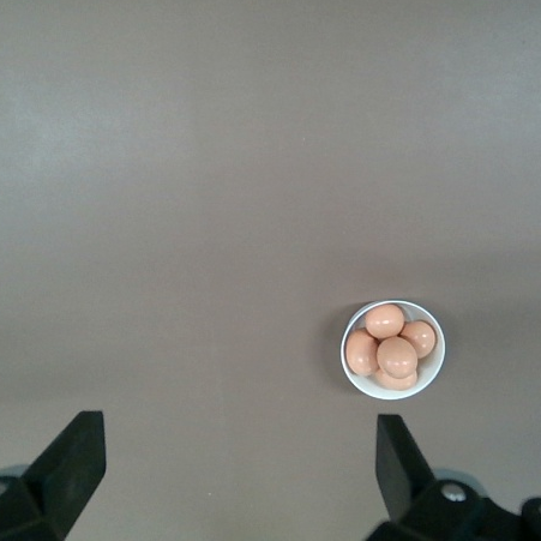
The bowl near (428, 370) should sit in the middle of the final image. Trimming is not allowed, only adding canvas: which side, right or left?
right

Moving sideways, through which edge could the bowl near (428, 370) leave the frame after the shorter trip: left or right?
right

